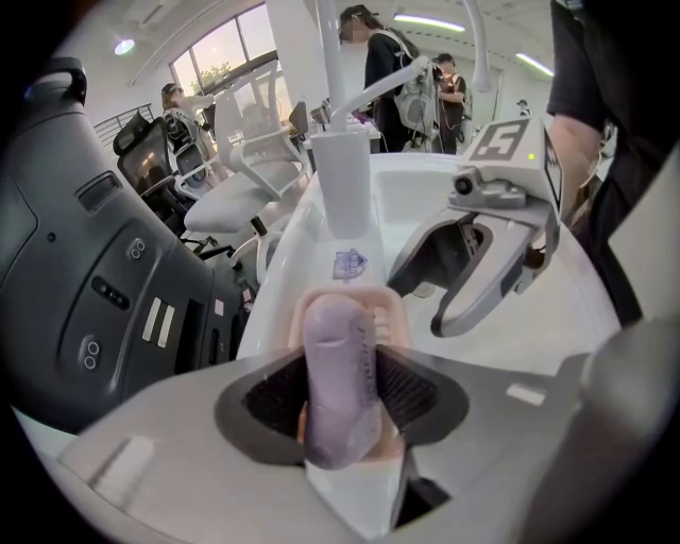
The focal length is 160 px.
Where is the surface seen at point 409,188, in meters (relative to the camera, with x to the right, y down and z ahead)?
(0.151, -0.182, 0.318)

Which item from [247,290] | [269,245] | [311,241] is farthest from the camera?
[269,245]

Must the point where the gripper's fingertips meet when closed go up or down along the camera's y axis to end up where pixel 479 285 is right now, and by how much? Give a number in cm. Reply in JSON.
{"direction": "up", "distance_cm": 4.4}

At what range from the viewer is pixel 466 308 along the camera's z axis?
0.261 feet

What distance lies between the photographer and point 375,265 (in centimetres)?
17.5

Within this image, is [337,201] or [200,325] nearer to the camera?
[337,201]

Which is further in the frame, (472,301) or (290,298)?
(290,298)

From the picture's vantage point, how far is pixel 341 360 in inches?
3.47

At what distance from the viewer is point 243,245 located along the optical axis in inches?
32.60

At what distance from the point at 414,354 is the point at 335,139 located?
0.551 feet

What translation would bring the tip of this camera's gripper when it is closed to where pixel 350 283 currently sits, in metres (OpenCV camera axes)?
(0.000, -0.040, 0.050)

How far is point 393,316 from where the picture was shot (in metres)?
0.119

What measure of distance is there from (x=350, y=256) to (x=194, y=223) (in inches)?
27.31

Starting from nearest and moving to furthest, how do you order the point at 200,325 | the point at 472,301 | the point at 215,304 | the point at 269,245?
the point at 472,301 < the point at 200,325 < the point at 215,304 < the point at 269,245

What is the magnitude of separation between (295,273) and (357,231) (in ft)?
0.291

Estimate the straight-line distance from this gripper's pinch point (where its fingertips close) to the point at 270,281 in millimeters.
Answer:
88

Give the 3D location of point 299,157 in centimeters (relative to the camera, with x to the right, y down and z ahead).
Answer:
(-19.0, -50.3, 61.6)

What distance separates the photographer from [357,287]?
13.4cm

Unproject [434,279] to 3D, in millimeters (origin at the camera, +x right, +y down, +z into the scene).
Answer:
(102, 11, 163)

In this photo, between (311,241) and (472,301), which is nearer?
(472,301)

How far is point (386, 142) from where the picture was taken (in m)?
0.739

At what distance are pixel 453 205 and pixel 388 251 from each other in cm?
20.6

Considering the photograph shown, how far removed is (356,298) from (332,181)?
0.359ft

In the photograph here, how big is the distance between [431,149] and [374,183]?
0.808 meters

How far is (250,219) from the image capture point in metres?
0.480

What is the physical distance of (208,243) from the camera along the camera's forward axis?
988mm

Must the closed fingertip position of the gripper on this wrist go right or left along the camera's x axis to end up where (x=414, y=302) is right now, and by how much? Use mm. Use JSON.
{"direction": "right", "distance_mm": 136}
